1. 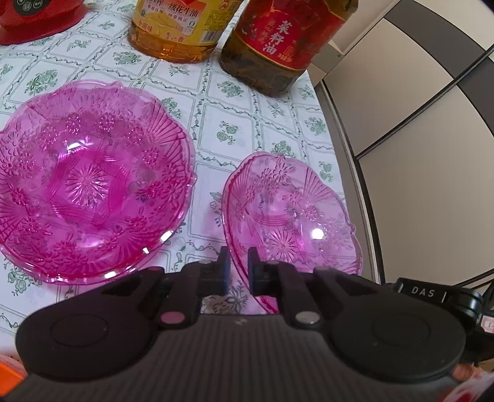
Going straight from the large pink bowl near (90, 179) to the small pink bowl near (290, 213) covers 7.9 inches.
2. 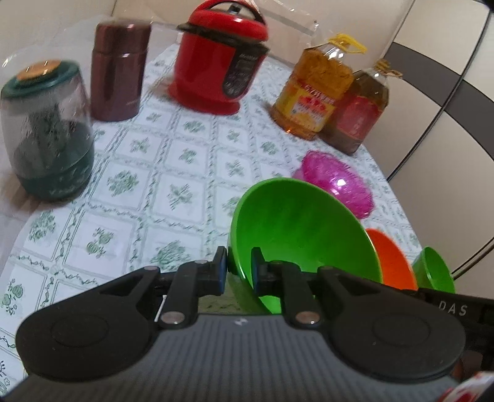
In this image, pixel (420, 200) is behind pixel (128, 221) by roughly 36.7 inches.
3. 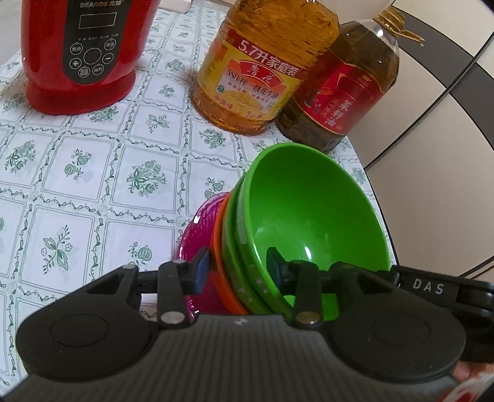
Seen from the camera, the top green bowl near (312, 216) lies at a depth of 8.3 inches.
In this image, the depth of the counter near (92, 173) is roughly 8.8 inches.
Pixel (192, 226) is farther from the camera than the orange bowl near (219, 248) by 2.4 inches.
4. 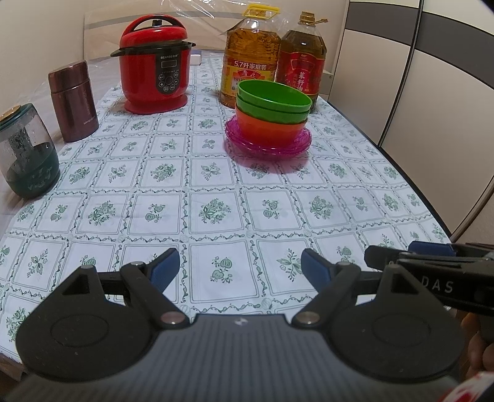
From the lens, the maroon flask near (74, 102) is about 16.4 inches away.
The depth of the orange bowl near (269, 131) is 15.8 inches.
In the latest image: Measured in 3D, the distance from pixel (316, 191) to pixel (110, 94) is 29.4 inches.
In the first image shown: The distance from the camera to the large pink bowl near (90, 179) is 6.8 inches.
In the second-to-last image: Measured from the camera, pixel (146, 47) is 16.1 inches away.
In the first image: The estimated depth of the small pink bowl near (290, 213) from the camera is 9.5 inches.
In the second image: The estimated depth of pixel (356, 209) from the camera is 16.1 inches.
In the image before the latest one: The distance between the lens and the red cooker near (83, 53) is 7.2 inches.
